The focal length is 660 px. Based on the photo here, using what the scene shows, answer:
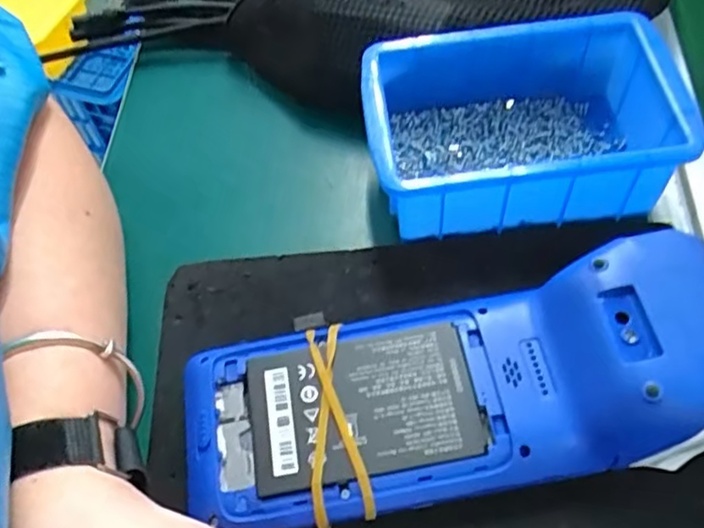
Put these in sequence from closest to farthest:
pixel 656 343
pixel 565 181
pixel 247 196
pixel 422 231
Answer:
1. pixel 656 343
2. pixel 565 181
3. pixel 422 231
4. pixel 247 196

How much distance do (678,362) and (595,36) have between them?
193 mm

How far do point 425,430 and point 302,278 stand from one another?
103 mm

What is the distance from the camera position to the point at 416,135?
360 mm

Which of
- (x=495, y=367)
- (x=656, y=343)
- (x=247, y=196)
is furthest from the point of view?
(x=247, y=196)

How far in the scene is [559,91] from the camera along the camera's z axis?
0.370m

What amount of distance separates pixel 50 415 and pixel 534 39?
28.3 cm

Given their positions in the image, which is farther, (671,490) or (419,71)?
(419,71)

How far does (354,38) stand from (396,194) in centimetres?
10.4

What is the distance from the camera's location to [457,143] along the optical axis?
0.356 meters

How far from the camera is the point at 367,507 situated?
0.812 ft

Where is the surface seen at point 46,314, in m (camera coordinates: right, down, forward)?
(-0.118, 0.020, 0.254)

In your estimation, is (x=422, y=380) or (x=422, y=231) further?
(x=422, y=231)

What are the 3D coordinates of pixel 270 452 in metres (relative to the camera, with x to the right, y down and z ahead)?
(-0.032, 0.075, 0.256)

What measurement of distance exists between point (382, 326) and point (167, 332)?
4.05 inches

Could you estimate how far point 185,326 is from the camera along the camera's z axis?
31.1cm

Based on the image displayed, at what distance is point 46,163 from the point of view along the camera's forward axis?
30.3 cm

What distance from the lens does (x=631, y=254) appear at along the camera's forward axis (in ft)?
0.827

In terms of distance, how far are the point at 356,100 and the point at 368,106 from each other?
5.1 centimetres

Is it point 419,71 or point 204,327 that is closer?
point 204,327

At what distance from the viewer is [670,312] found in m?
0.239

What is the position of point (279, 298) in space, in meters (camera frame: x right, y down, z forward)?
(-0.035, 0.017, 0.315)

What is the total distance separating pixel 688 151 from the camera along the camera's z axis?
0.964ft
